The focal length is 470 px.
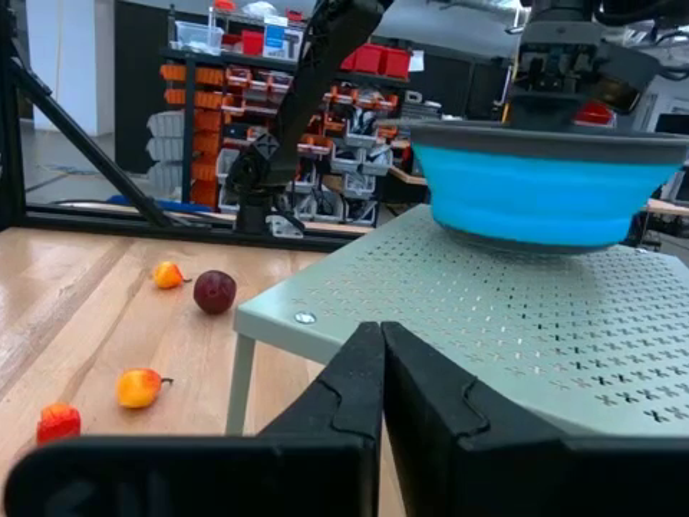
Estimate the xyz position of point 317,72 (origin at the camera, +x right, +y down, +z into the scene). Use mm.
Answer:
(-37, -254, 633)

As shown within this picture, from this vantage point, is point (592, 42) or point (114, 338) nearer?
point (592, 42)

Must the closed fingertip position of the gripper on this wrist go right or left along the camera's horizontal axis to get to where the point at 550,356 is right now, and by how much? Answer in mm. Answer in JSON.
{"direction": "right", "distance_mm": 75}

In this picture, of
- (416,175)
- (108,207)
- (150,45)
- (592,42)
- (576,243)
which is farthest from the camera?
(150,45)

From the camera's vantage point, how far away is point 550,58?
371 millimetres

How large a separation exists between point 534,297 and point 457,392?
0.203 m

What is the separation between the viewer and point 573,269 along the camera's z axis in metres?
0.320

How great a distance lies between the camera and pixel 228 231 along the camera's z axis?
28.93 inches

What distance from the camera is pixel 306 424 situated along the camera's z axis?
6.1cm

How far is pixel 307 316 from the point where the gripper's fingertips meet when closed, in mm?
90

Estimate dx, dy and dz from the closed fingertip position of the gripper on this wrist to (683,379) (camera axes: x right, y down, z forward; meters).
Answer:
(0.128, 0.029, 0.078)

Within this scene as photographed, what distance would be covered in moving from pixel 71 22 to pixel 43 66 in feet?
1.591

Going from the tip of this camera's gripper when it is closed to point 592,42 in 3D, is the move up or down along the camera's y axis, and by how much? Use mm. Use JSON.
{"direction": "up", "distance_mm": 179}

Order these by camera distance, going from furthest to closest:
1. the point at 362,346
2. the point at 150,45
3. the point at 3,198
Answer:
the point at 150,45 → the point at 3,198 → the point at 362,346

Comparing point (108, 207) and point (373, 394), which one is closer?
point (373, 394)

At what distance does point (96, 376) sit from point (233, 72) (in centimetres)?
238.5

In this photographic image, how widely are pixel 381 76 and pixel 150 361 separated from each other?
211.0 cm

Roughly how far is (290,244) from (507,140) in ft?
1.680

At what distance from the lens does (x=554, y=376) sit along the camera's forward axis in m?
0.175

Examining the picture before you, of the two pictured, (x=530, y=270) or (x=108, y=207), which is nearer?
(x=530, y=270)

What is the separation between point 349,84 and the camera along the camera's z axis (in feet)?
7.424

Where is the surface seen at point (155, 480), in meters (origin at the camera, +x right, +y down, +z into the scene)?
(-0.014, 0.017, 0.035)

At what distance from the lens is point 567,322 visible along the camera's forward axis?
22.8 centimetres

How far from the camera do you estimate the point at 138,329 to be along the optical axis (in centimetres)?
45.2

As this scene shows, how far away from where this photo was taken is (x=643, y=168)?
25.7 centimetres

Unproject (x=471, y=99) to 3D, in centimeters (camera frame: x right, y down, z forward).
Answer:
(124.6, -155.9, 459.9)

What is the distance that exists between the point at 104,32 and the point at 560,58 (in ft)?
15.847
